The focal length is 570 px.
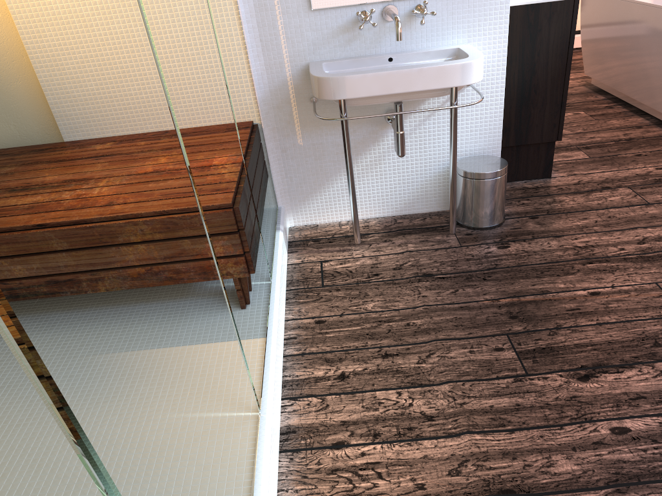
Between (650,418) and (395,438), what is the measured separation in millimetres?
692

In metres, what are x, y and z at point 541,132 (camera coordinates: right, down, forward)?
(1.04, -0.68, 2.82)

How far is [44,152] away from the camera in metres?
0.55

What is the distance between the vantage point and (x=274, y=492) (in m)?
1.45

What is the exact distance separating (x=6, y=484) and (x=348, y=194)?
92.3 inches

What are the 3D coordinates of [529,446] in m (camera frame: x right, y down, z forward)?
(0.53, 0.47, 1.52)

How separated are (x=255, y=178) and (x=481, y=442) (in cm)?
114

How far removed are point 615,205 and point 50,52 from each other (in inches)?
102

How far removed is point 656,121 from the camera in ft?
11.6

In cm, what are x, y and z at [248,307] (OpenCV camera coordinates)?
(-22, 10, 155)

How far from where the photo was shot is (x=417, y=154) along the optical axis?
2.60m

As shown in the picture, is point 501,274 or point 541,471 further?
point 501,274

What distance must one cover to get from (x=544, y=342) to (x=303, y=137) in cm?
134

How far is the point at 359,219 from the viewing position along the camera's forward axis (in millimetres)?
2775

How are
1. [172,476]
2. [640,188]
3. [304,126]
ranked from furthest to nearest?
1. [640,188]
2. [304,126]
3. [172,476]

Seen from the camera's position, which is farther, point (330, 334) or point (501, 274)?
point (501, 274)

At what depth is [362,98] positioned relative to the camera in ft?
7.11

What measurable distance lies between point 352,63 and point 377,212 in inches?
28.6

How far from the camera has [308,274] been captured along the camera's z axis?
7.81ft

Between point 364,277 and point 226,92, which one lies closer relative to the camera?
point 226,92

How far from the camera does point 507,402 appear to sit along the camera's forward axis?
166cm

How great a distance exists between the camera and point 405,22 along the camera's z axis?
7.52 ft

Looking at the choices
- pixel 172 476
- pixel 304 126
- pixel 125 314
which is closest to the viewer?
pixel 125 314
